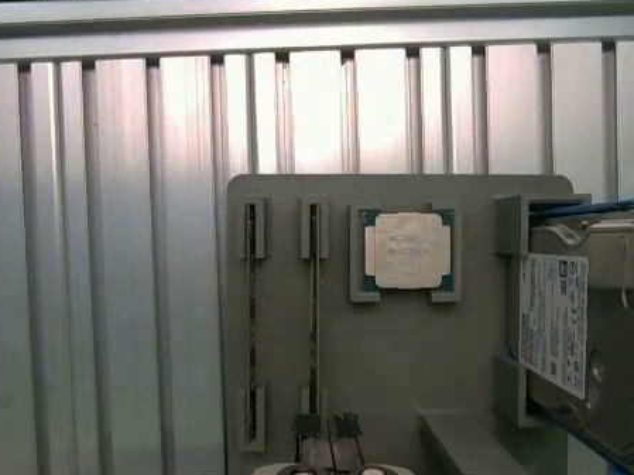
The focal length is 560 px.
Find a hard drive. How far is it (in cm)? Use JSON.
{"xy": [621, 359], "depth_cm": 21.0}
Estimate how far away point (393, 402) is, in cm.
33.3
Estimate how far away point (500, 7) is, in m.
0.33
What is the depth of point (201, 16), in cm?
33.6
